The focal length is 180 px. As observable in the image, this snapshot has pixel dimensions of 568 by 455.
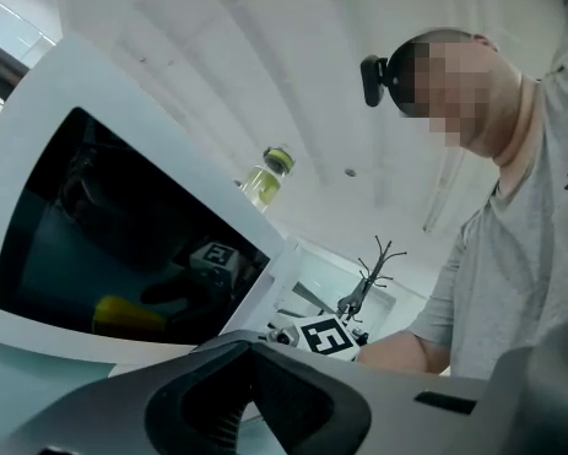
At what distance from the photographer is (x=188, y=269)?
0.174 meters

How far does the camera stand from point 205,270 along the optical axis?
19.1cm

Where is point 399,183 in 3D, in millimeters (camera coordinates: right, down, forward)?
(2233, -880, 3434)

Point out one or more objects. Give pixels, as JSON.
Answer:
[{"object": "dark glass door", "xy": [86, 236]}]

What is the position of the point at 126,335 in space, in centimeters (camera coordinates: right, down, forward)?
(-16.5, 11.4, 13.1)

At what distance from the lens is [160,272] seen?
0.492ft

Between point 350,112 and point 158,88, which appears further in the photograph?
point 158,88

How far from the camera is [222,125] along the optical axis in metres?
4.392

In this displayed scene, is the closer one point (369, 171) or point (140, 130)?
point (140, 130)

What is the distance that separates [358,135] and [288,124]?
4.634ft

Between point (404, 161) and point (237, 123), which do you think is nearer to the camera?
point (404, 161)

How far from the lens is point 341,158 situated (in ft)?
12.521

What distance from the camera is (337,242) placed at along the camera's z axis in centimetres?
434.5

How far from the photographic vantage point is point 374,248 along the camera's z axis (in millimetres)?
3949

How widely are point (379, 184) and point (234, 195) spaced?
420.6cm

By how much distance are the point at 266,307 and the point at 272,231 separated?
0.127m

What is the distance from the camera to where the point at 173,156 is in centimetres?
12.8

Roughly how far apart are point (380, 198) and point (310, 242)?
6.370ft
